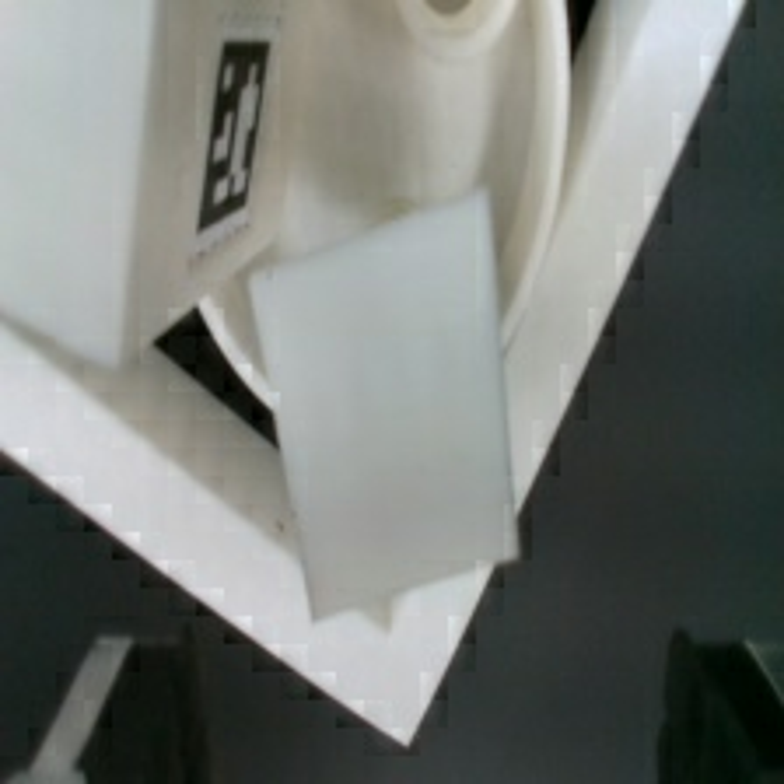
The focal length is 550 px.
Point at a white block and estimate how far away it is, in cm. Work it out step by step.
Location: (383, 348)
Opposite edges: (281, 427), (501, 386)
Apparent size = √((501 - 281)² + (427 - 386)²) = 224 px
Real size ≈ 3.3 cm
Depth = focal length · real size / apparent size = 550 · 3.3 / 224 = 8.1 cm
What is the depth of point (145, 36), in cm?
7.2
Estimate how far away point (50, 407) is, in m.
0.146
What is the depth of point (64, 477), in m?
0.151
